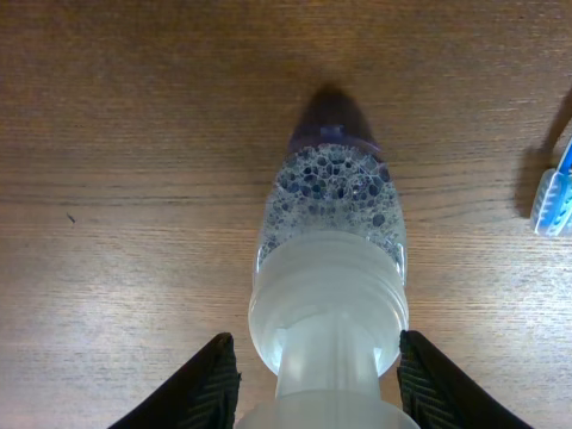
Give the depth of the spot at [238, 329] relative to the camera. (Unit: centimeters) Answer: The camera sees the spot at [238, 329] at a depth of 26.2 centimeters.
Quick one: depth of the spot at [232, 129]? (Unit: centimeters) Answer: The estimated depth of the spot at [232, 129] from the camera is 20.6 centimeters.
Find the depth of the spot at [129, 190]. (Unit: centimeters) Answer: The camera is separated from the spot at [129, 190] by 22.8 centimeters.
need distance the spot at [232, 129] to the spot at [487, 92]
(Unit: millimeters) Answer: The straight-line distance between the spot at [232, 129] and the spot at [487, 92] is 131 millimeters.
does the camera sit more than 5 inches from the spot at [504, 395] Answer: Yes
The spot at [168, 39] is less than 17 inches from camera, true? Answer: Yes
